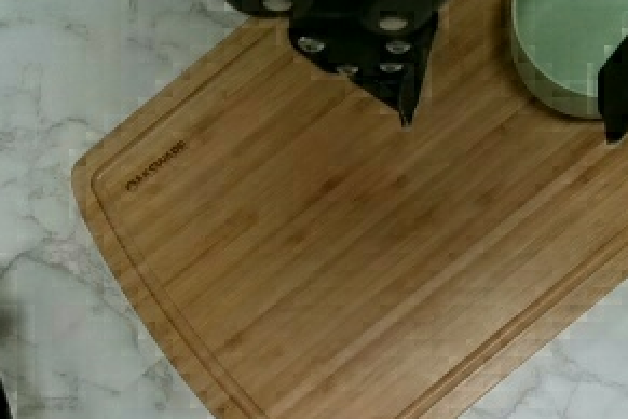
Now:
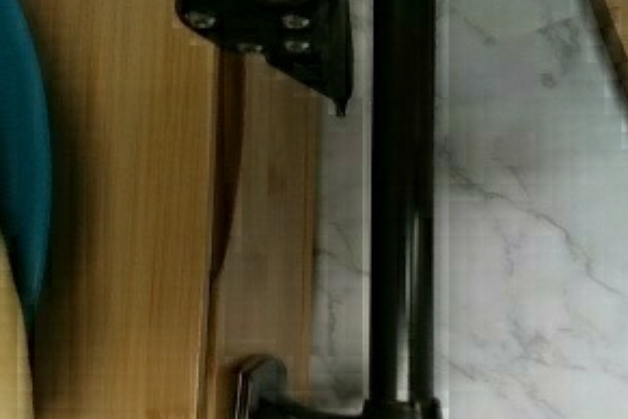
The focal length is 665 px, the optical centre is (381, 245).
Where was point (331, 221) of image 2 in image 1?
out of view
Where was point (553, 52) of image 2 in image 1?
[156, 386]
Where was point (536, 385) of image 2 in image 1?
out of view
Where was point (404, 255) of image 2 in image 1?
out of view
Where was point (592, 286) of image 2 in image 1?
out of view
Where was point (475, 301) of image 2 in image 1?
out of view
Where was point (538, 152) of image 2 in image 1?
out of view
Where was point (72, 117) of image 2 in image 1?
out of view
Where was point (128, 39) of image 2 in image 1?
out of view
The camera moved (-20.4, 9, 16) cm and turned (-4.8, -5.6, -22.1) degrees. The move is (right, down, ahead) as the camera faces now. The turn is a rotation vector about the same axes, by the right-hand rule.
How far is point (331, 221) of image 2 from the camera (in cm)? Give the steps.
Match in image 1: out of view, so can't triangulate
Estimated depth ≈ 31.5 cm
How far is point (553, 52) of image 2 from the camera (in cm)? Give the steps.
Match in image 1: (156, 386)
Lens distortion: small
Without the rotation = (156, 386) rotated by (4.8, 5.6, 22.1) degrees = (202, 248)
Disparity in x = 202 - 553 = -351 px
Pixels from centre = 202 - 381 = -179 px
Depth = (focal length × move right - pixels from centre × move ahead) / disparity = (665 × (-20.4) - (-179) × 16) / (-351) = (-13566 - (-2864)) / (-351) = -10702 / (-351) = 30.5 cm
